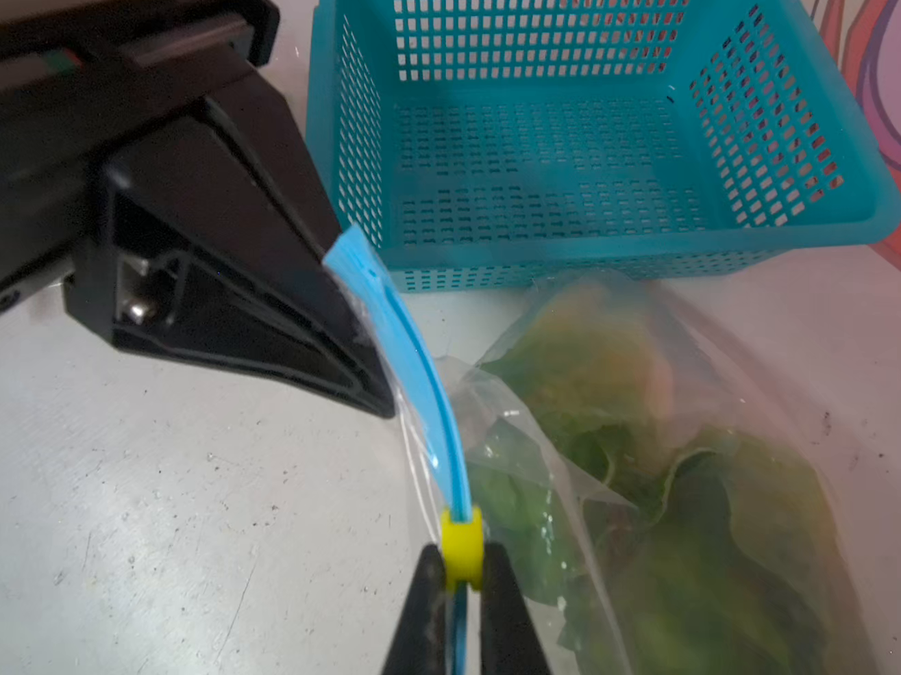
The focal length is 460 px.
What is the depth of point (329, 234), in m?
0.115
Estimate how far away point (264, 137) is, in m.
0.109
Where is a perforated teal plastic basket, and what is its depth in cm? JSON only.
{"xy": [533, 255], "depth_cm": 26.8}
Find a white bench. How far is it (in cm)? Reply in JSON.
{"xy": [109, 539], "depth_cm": 28.7}
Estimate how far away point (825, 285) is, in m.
0.379
